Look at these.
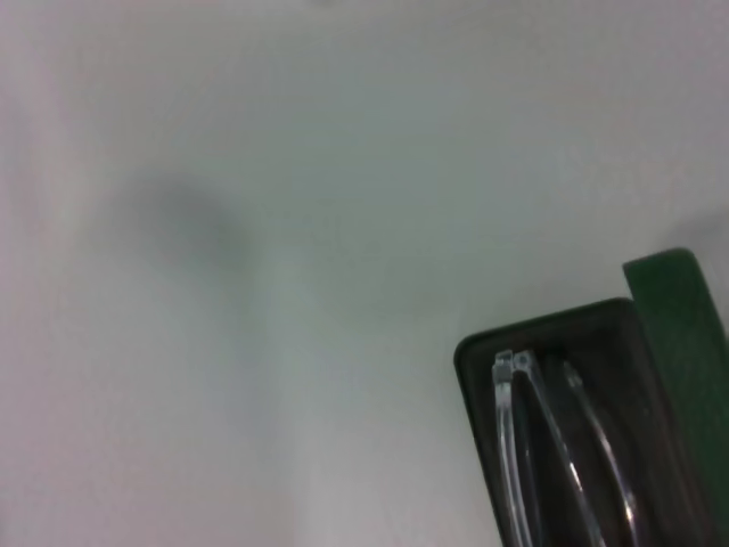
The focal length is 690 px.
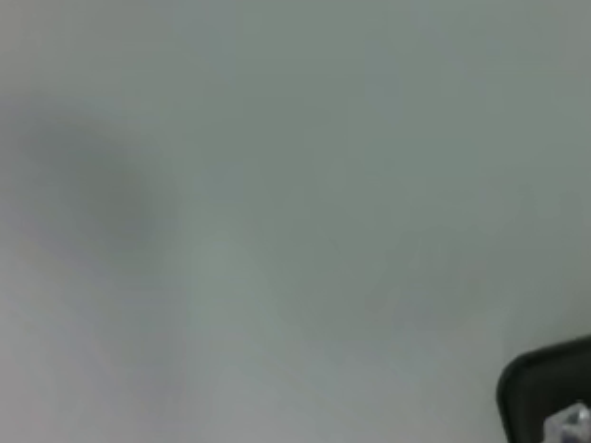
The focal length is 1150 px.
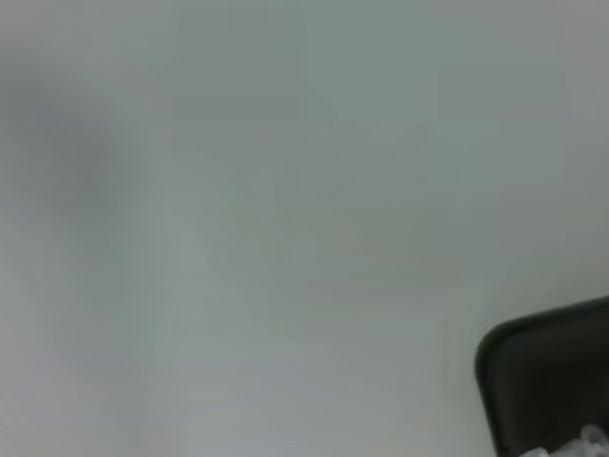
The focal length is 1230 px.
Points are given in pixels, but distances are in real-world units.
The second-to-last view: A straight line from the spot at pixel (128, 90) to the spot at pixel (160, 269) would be 0.04 m long.
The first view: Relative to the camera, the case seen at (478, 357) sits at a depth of 0.23 m.
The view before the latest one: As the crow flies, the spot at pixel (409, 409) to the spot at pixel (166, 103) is 0.09 m.
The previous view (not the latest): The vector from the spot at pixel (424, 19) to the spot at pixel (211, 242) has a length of 0.07 m.
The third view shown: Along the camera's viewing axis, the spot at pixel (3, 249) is 0.27 m out.
